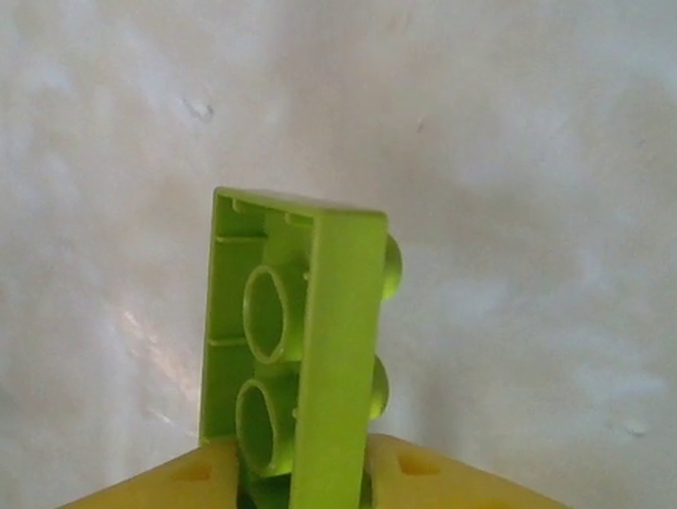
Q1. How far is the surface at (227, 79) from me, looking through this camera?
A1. 13.0cm

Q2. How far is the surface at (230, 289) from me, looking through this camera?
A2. 9.1cm

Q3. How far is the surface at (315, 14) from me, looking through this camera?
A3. 12.7cm

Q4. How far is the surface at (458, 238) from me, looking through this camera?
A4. 11.9cm

